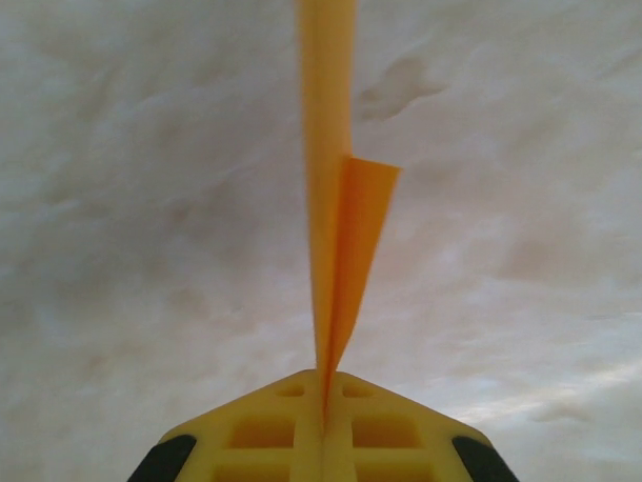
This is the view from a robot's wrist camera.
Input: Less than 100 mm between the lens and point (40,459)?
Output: No.
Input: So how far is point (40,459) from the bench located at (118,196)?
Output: 188 mm.
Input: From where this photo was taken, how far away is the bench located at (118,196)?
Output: 264 mm.
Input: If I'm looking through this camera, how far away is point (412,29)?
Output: 225 mm.
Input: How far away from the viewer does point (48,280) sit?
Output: 276 mm.
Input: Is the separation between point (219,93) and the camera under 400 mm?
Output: Yes.
